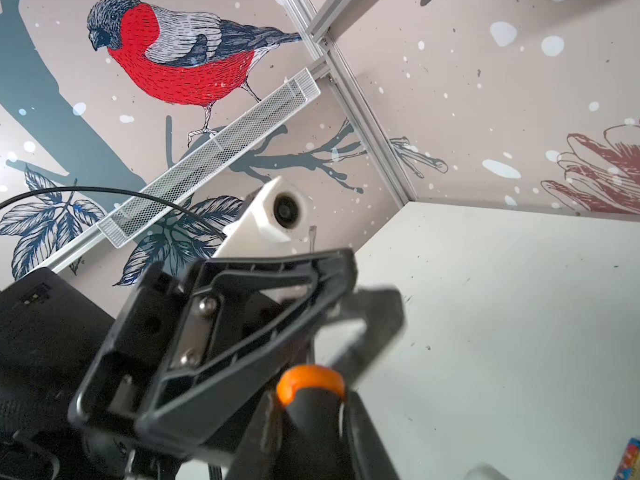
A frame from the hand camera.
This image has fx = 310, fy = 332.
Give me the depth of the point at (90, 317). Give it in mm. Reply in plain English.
Estimated at 176 mm.
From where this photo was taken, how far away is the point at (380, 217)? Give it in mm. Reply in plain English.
It's roughly 805 mm from the lens.
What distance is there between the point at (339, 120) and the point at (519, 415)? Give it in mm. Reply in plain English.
The distance is about 610 mm.
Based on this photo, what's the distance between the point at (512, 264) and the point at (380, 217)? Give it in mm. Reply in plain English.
Best guess: 398 mm.
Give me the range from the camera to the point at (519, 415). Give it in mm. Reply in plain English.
It's 298 mm away.
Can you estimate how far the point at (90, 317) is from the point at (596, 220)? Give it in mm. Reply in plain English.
Close to 534 mm.
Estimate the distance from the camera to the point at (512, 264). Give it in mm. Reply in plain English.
The point at (512, 264) sits about 430 mm away.
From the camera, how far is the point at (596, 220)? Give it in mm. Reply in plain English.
It's roughly 404 mm from the lens.
